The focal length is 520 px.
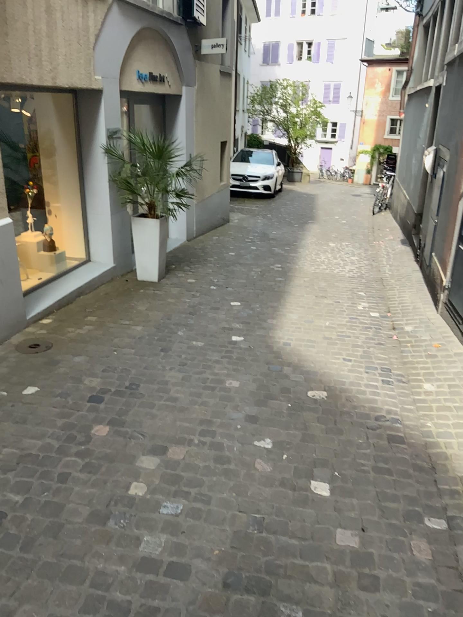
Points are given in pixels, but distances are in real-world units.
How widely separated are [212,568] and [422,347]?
285 centimetres

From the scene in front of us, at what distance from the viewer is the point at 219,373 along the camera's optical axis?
359 centimetres

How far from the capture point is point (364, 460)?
2.69 metres

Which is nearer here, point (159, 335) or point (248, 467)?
point (248, 467)

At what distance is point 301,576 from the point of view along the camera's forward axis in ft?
6.42

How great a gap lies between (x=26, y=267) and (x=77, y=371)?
1.05 meters

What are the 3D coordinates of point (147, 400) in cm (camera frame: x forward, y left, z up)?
(317, 51, -61)

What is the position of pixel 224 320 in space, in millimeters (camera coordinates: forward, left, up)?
(4633, 56, -169)

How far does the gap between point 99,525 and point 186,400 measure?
3.72 feet

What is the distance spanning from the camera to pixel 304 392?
339 cm

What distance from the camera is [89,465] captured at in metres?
2.53

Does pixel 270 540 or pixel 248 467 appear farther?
pixel 248 467

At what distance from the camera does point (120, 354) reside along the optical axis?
3.81 m

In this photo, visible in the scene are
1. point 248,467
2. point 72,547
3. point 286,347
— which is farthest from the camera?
point 286,347

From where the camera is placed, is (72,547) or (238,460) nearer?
(72,547)

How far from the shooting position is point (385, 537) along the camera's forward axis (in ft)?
7.15

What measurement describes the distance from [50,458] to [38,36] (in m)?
3.11

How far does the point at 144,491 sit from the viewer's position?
93.2 inches

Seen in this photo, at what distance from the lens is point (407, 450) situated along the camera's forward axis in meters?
2.79

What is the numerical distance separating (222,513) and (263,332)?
225 cm

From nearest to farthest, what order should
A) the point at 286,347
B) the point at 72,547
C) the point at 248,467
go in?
the point at 72,547
the point at 248,467
the point at 286,347

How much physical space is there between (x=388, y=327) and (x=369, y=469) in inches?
87.4

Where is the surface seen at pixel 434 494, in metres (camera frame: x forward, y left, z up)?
(2.46, -0.97, -0.92)
